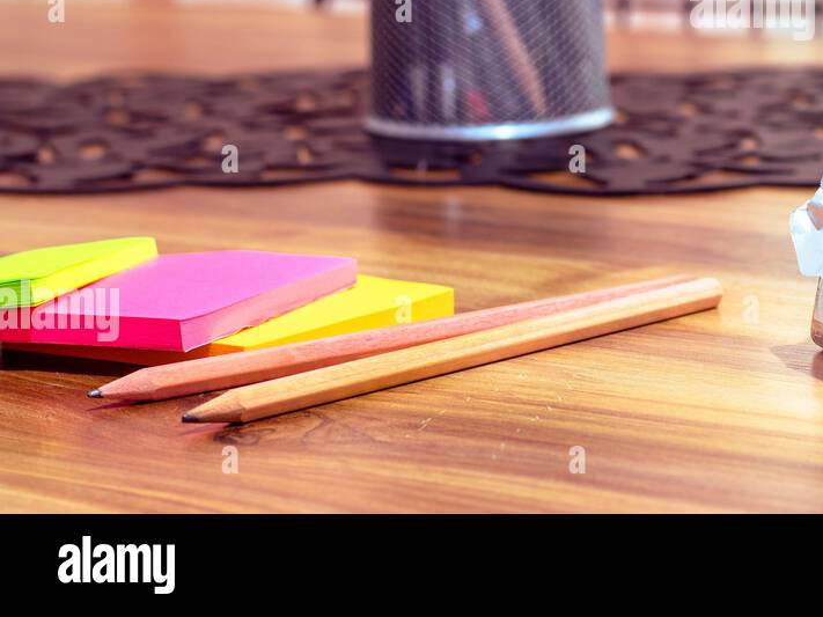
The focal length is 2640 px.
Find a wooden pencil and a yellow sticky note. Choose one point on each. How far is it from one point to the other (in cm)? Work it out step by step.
Wooden pencil: pixel (337, 347), depth ≈ 59.8 cm
Yellow sticky note: pixel (345, 315), depth ≈ 61.8 cm
Gap in the image plane ≈ 0.6 cm
Depth gap = 61.8 − 59.8 = 2.0 cm
Total distance = √(gap in the image plane² + depth gap²) = √(0.6² + 2.0²) = 2.1 cm
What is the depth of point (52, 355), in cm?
62.6
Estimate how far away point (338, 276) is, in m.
0.64
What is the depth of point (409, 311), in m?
0.63
